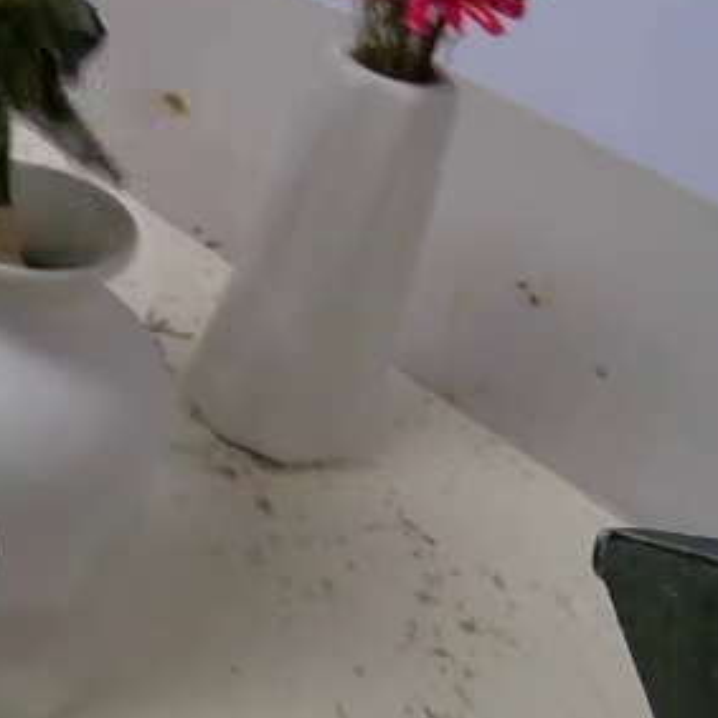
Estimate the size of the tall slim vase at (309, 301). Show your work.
True span ≈ 14.1 cm
Edges: (268, 456), (371, 71)
Apparent span = sqrt((371 - 268)^2 + (456 - 71)^2) = 399 px
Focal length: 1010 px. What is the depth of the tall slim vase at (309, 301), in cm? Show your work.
Depth = focal length * true span / apparent span = 1010 * 14.1 / 399 = 35.7 cm
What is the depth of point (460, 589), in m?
0.369
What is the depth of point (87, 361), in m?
0.212
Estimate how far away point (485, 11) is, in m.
0.290
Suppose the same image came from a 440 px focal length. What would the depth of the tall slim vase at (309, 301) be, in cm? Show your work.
Depth = focal length * true span / apparent span = 440 * 14.1 / 399 = 15.5 cm
